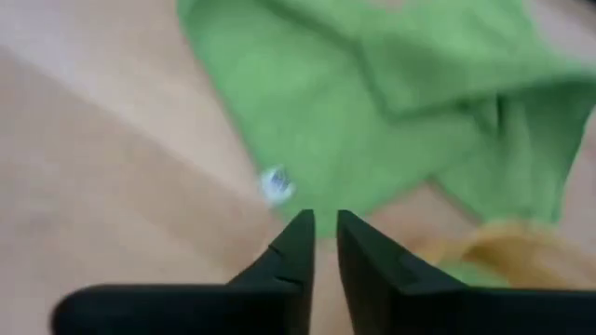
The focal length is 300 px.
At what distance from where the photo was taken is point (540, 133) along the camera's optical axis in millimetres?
216

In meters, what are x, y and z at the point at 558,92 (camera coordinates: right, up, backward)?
(0.168, 0.050, -0.194)

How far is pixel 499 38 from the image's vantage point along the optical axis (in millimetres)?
199

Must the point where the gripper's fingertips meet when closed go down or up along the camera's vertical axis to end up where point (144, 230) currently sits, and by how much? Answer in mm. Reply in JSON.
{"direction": "down", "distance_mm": 23}

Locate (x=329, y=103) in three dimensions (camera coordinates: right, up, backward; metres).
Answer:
(0.021, 0.048, -0.223)

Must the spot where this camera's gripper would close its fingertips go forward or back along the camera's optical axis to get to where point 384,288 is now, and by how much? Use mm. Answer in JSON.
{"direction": "back", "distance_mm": 46}

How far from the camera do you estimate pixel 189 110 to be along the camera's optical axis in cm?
21.9

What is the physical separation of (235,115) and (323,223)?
0.325 feet

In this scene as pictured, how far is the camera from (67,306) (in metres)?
0.035

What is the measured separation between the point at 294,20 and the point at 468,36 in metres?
0.122

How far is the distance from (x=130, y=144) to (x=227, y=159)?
68 millimetres

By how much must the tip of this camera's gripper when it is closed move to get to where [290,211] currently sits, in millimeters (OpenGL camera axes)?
(-18, -11, -100)

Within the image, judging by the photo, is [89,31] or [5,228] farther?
[89,31]

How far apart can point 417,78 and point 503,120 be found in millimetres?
75

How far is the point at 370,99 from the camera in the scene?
22.4 cm

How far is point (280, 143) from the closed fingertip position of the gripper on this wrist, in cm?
11.4

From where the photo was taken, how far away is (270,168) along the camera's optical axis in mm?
211

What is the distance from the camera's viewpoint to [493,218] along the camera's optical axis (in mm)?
221

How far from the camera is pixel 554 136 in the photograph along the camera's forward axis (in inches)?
8.45

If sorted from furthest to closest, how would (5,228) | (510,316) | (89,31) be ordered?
(89,31) > (5,228) > (510,316)

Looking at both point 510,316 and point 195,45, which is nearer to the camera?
point 510,316

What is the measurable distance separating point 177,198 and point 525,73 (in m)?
0.241

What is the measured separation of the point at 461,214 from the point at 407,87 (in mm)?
103

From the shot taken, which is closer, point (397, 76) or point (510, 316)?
point (510, 316)

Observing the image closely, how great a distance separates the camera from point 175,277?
0.199 metres

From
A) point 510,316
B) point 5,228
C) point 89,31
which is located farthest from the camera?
point 89,31

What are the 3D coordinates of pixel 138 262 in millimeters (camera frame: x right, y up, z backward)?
(-107, -62, -198)
